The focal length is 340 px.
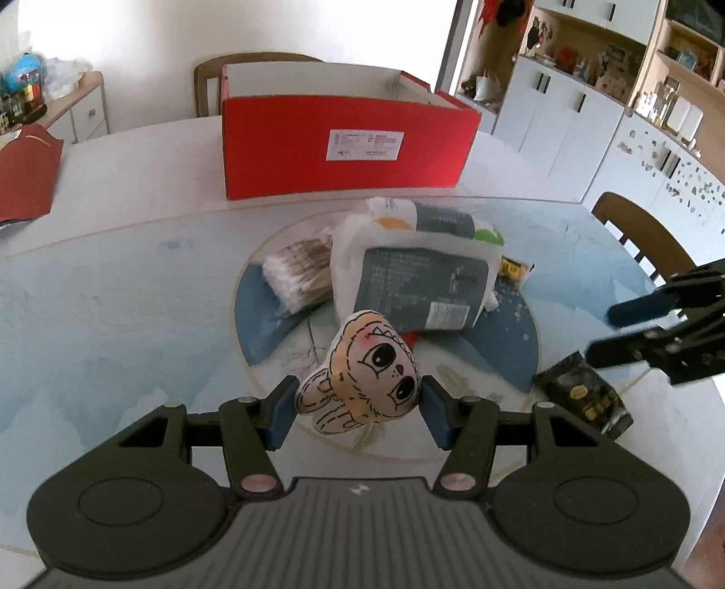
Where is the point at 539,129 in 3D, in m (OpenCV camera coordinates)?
(1.286, -1.197, 1.911)

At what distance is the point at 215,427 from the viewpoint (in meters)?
0.088

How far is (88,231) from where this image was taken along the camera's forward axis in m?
0.259

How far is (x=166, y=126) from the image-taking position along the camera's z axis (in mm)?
444

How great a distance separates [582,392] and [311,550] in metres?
0.223

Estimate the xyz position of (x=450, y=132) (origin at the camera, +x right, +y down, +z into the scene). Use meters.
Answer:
(0.104, -0.186, 0.334)

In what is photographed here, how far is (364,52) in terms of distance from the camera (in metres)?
1.000

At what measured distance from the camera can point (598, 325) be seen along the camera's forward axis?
27.7cm

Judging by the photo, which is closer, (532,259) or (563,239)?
(532,259)

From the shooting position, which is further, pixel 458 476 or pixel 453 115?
pixel 453 115

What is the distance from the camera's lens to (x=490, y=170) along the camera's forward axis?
476 millimetres

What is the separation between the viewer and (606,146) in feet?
4.803

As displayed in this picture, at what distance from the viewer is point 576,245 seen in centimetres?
37.6

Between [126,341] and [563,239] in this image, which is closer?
[126,341]

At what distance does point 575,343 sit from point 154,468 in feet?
1.026

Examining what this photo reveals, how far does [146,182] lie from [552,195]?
58.4 cm

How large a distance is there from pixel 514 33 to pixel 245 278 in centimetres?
312.1

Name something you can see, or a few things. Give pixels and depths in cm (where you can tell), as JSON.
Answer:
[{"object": "round table", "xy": [113, 295], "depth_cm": 21.8}, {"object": "cotton swab pack", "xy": [298, 276], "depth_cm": 22.6}, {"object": "dark red paper bag", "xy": [25, 177]}, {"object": "white-and-grey bag", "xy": [417, 276], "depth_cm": 20.8}, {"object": "open red cardboard box", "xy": [344, 140], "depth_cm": 30.5}]
